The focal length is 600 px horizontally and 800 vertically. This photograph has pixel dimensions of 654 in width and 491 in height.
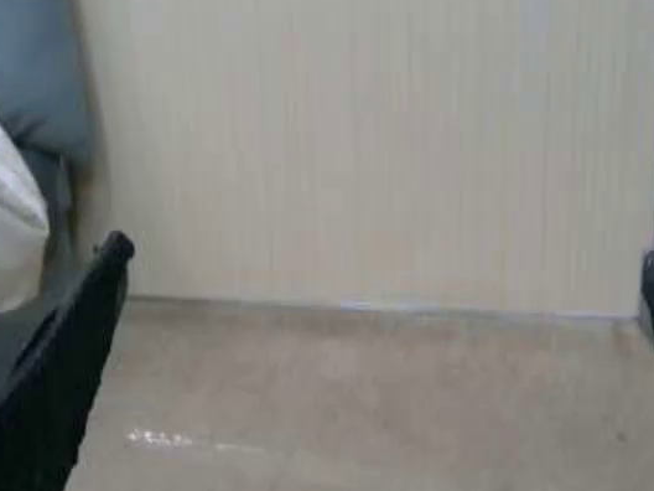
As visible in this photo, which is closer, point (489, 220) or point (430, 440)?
point (430, 440)

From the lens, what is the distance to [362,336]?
1110 millimetres

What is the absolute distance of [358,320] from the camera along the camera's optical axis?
117.2 centimetres

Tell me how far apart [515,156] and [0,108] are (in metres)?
0.941

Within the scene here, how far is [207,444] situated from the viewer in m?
0.865

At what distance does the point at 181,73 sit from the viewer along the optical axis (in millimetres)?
1202

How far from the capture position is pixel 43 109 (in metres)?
1.160

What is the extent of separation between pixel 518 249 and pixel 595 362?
0.704ft

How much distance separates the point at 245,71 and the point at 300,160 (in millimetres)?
163

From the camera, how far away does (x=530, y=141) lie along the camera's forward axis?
1073 millimetres

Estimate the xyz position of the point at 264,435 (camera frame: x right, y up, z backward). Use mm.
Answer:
(-90, -207, -872)

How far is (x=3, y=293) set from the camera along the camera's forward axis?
1031 mm

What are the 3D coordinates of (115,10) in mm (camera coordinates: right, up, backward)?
(-413, 344, -1208)

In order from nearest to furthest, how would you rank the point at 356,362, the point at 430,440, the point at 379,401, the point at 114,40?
the point at 430,440 → the point at 379,401 → the point at 356,362 → the point at 114,40

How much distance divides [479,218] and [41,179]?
0.839 meters

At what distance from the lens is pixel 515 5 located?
103.7 centimetres

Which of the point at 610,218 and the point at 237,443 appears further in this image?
the point at 610,218

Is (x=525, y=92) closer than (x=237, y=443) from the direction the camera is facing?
No

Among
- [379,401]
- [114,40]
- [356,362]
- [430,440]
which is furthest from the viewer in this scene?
[114,40]

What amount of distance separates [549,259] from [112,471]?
31.00 inches

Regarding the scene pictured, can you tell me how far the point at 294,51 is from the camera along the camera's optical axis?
1.141 meters

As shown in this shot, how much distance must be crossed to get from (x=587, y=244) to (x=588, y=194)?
70 millimetres

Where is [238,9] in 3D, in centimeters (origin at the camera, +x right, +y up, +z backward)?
(-16.4, 33.0, -114.9)
